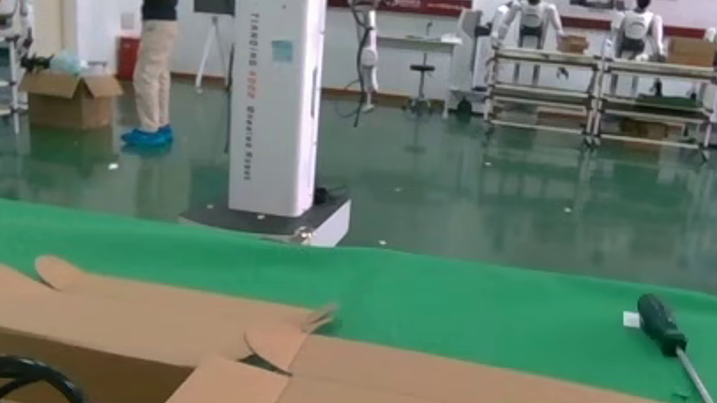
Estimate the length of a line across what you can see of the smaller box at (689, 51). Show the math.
Actual span ≈ 35.9 cm
Edges: (670, 50), (714, 54)
Span in the image = √((714 − 670)² + (54 − 50)²) = 44 px
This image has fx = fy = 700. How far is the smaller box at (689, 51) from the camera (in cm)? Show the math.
Depth = focal length × actual span ÷ span in the image = 700 × 35.9 ÷ 44 = 571.1 cm
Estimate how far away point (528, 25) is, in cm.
645.2
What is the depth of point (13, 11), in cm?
505.8
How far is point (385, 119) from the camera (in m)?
6.22
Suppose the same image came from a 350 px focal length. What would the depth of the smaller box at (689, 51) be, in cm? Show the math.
Depth = focal length × actual span ÷ span in the image = 350 × 35.9 ÷ 44 = 285.6 cm
